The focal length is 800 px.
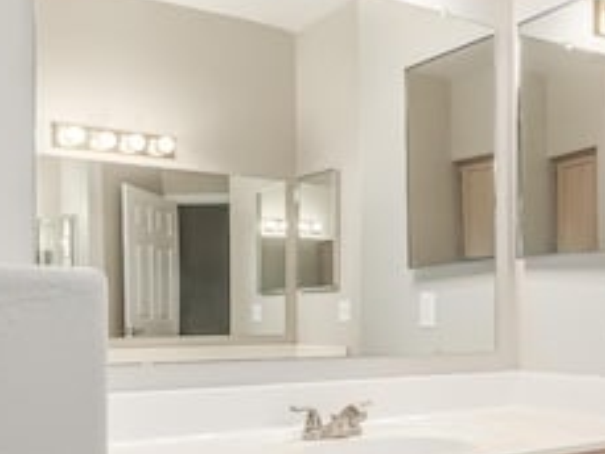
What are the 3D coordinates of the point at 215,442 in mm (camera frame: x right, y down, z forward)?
(-193, 493, 1792)

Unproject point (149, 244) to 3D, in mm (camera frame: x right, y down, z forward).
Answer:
(-336, 47, 1843)

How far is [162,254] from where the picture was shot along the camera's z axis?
1.86m

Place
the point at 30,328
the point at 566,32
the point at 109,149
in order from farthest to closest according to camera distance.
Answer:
the point at 566,32 → the point at 109,149 → the point at 30,328

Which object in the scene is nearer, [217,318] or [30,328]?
[30,328]

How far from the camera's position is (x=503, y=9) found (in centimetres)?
243

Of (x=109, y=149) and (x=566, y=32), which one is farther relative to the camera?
(x=566, y=32)

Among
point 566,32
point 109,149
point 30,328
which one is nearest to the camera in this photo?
point 30,328

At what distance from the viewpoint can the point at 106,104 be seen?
181 centimetres

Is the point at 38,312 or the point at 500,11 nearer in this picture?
the point at 38,312

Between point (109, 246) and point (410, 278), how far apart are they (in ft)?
2.75

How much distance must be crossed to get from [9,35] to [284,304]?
837 millimetres

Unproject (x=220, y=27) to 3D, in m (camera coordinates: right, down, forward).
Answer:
(-0.18, -0.46, 1.98)

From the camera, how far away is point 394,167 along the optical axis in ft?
7.27

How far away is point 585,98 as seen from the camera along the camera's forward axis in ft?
7.12

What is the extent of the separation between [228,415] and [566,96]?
128 centimetres

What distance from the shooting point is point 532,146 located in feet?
7.64

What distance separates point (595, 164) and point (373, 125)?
61 centimetres

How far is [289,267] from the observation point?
202 cm

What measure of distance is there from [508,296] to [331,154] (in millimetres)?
714

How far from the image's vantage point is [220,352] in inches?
75.2

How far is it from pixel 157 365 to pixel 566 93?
1335 millimetres

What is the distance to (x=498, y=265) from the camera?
2.34 meters
